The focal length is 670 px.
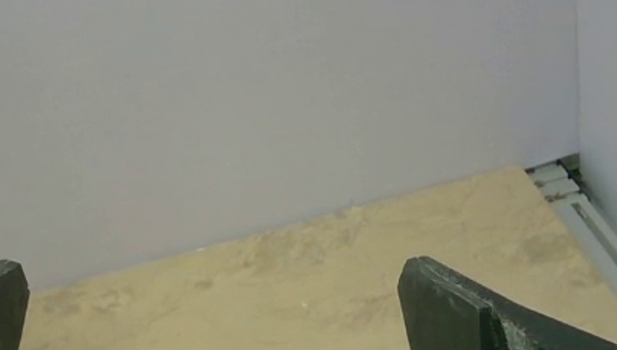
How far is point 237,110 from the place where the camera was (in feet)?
2.45

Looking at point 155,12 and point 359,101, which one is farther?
point 359,101

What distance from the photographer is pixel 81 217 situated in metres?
0.79

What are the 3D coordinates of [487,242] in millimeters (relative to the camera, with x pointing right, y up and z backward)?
(191, -72, -750)

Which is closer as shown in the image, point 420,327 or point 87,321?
point 420,327

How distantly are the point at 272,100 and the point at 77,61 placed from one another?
0.719ft

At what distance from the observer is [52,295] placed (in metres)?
0.85

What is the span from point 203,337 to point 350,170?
260 millimetres

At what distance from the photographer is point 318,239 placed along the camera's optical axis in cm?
82.5

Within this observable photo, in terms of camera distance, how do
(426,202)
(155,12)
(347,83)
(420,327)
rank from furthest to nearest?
1. (426,202)
2. (347,83)
3. (155,12)
4. (420,327)

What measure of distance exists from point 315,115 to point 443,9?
0.18 meters

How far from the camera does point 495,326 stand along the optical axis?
0.341 feet

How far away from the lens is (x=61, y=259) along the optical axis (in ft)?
2.69

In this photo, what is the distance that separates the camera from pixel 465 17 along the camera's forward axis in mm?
726

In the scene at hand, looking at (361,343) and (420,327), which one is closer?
(420,327)

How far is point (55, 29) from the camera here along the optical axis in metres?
0.67

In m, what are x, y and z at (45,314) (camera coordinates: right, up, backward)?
(-0.346, -0.183, -0.836)

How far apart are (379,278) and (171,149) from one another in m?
0.28

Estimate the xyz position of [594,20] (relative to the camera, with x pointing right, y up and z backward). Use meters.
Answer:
(0.282, 0.154, -0.697)

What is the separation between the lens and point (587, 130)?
0.79 m

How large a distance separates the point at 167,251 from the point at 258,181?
0.15 meters

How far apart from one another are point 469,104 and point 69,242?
51.1 centimetres

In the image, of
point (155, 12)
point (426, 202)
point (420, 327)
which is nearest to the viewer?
point (420, 327)
